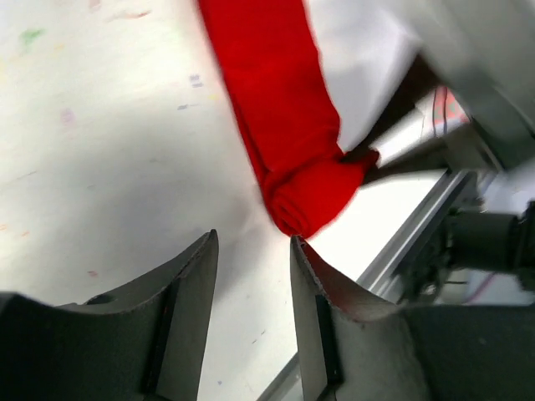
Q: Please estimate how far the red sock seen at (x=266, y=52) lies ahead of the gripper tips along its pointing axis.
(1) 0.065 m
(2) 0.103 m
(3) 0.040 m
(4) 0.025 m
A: (2)
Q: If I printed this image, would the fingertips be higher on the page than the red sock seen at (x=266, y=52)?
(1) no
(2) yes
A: (1)
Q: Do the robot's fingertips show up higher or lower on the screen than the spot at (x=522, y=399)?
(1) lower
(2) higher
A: (2)
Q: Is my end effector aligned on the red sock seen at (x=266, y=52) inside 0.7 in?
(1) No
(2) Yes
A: (1)
